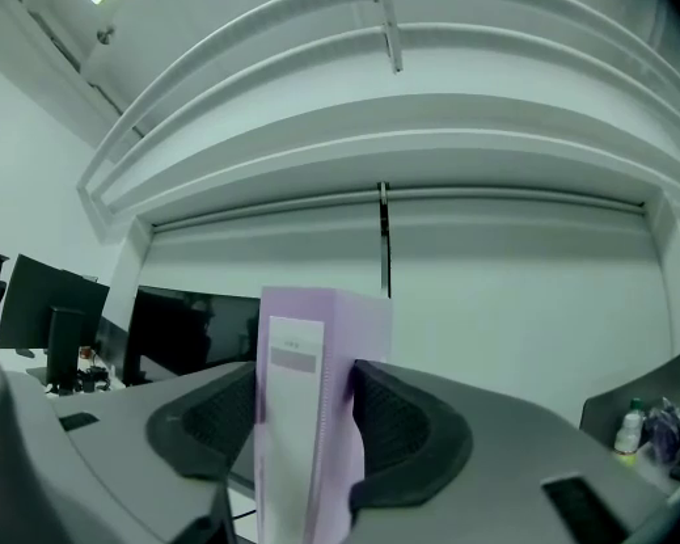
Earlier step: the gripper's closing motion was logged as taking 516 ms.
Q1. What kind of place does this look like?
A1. An indoor office or lab workspace

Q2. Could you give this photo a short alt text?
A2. A robot gripper holds an upright light purple file box in front of pale window blinds.

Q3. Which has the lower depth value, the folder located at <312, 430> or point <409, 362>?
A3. folder located at <312, 430>

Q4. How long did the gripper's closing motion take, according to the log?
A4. The log says the closing motion took 516 ms.

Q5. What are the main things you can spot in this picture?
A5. Purple file box, black gripper fingers, monitors, bottle, blinds

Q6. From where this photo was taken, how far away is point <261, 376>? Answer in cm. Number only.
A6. 8.9

